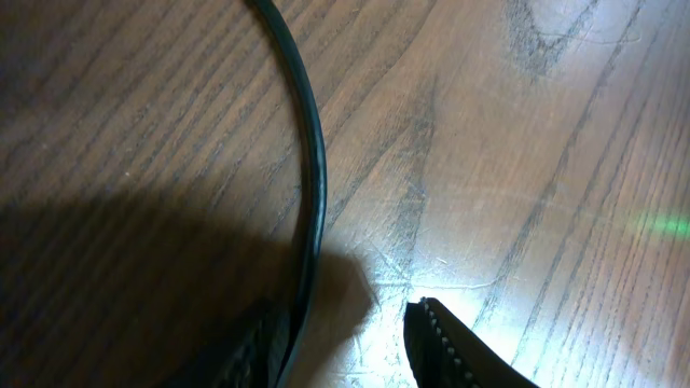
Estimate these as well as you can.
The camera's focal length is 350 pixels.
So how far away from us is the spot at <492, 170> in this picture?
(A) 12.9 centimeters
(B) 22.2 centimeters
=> (A) 12.9 centimeters
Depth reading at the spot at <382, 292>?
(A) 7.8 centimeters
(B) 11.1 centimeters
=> (B) 11.1 centimeters
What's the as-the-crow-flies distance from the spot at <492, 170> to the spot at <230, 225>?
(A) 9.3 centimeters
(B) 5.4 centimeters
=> (A) 9.3 centimeters
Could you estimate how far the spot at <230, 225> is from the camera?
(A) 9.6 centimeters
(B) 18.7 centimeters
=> (A) 9.6 centimeters
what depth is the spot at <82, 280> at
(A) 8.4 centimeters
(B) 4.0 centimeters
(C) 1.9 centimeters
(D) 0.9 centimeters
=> (A) 8.4 centimeters
